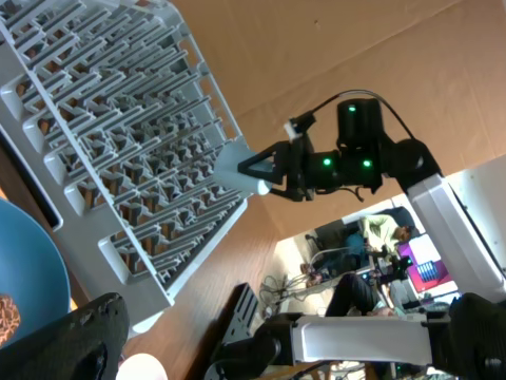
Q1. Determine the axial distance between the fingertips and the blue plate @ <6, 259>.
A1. 20.4 centimeters

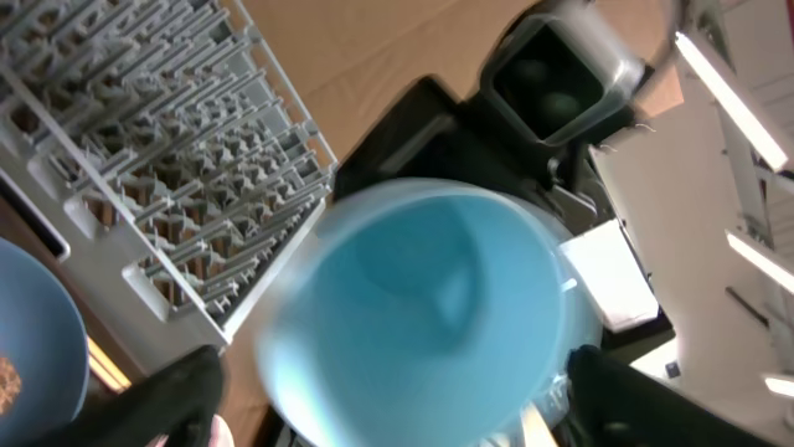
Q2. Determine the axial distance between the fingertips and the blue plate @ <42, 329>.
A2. 16.9 centimeters

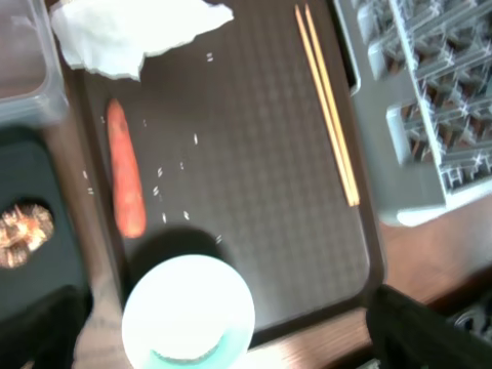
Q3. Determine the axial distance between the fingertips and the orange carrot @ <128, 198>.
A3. 20.5 centimeters

